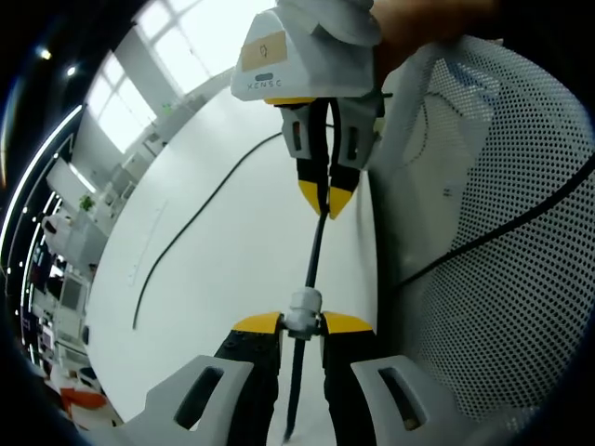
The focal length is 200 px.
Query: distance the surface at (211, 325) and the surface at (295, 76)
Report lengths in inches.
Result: 11.9
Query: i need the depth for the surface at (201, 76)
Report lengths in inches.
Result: 67.7
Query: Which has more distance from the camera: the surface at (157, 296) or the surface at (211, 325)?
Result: surface at (157, 296)
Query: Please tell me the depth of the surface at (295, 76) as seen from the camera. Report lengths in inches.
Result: 2.4
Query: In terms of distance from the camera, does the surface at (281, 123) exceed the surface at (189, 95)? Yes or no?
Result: No
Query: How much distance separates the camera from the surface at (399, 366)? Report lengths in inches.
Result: 2.0
